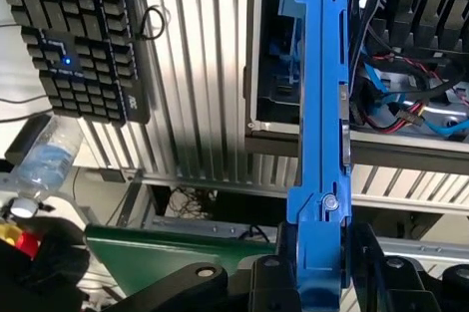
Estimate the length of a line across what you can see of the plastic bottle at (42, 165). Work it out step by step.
Actual size: about 7.1 cm
Edge pixels: (27, 155), (64, 180)
Apparent size = sqrt((64 - 27)^2 + (180 - 155)^2) = 45 px
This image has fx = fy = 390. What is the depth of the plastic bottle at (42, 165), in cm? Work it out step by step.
Depth = focal length * actual size / apparent size = 390 * 7.1 / 45 = 61.5 cm
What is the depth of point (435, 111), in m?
0.345
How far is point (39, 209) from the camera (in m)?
1.150
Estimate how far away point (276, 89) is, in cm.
31.3
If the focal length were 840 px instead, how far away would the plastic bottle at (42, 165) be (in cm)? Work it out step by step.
Depth = focal length * actual size / apparent size = 840 * 7.1 / 45 = 132.5 cm
